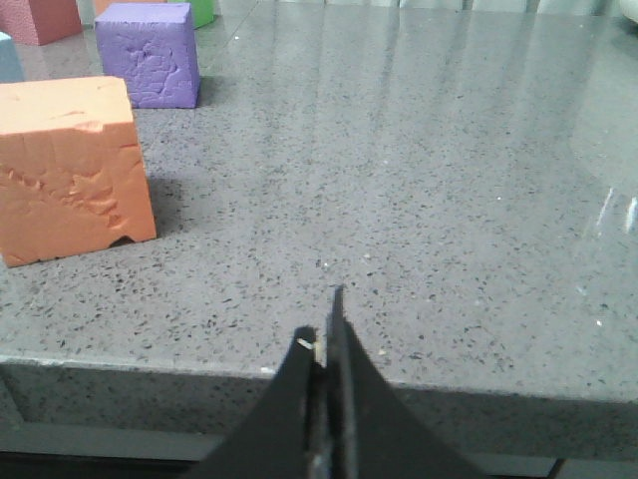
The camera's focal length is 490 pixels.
(1) what's the real distance the point at (609, 290) to the point at (624, 141)
Use mm. No need to be exact. Answer in a sentence.
Solution: The distance separating the point at (609, 290) and the point at (624, 141) is roughly 178 millimetres.
(2) what's the real distance the point at (413, 451) to the point at (159, 387)
Use mm. No need to be exact. Answer in a sentence.
Solution: The distance separating the point at (413, 451) and the point at (159, 387) is roughly 132 millimetres.
(3) what's the real distance the point at (459, 298) to the point at (374, 110)
Use mm. No need to be exact. Answer in a sentence.
Solution: The distance separating the point at (459, 298) and the point at (374, 110) is roughly 207 millimetres.
(4) What distance separates the point at (459, 298) from the camera (mm)? No need to be exact. Answer in a sentence.
Solution: In this image, the depth of the point at (459, 298) is roughly 206 millimetres.
